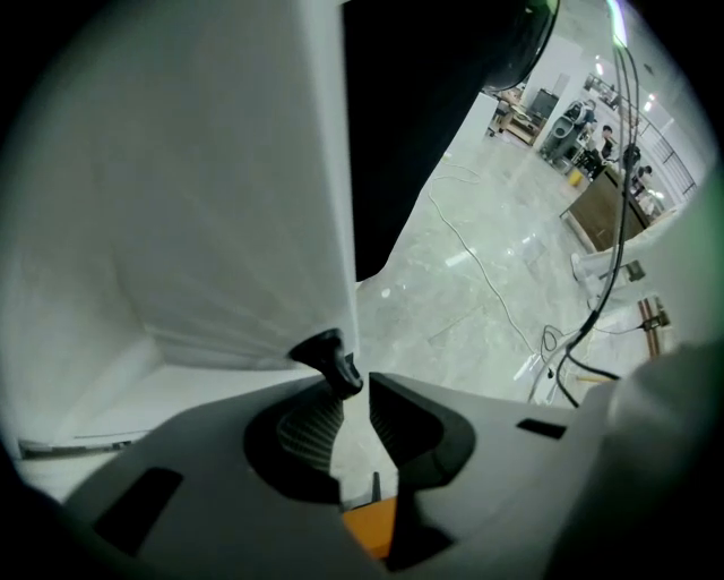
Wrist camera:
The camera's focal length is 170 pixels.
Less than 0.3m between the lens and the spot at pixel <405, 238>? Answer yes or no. no
